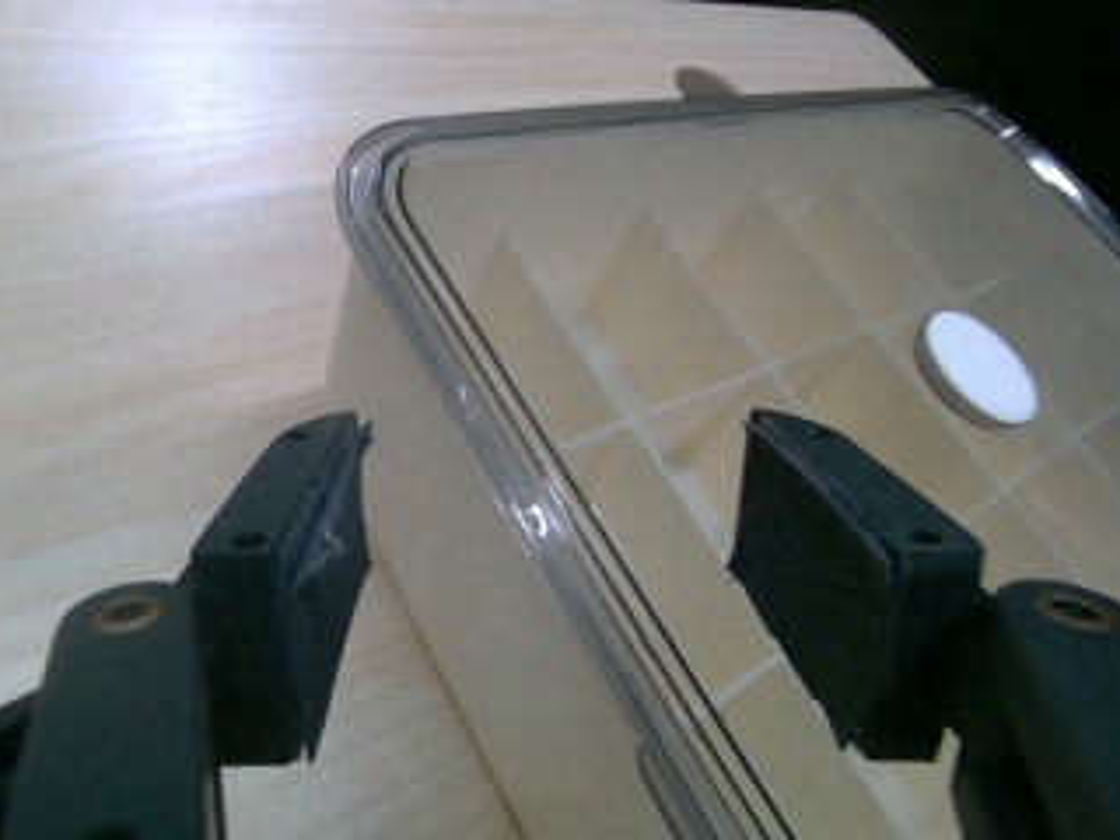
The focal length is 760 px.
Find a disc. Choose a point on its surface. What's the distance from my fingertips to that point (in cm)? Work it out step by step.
Where the fingertips would meet: at (544, 470), depth ≈ 11.4 cm
Disc: at (978, 369), depth ≈ 19.9 cm
Ahead = object depth − fingertip depth = 19.9 − 11.4 = 8.5 cm
Right of the fingertips ≈ 12.2 cm
Down from the fingertips ≈ -2.1 cm
Straight-line distance = √(ahead² + right² + down²) = √(8.5² + 12.2² + (-2.1)²) = 15.0 cm
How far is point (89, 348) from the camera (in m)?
0.203
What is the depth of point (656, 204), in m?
0.242
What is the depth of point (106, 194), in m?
0.231
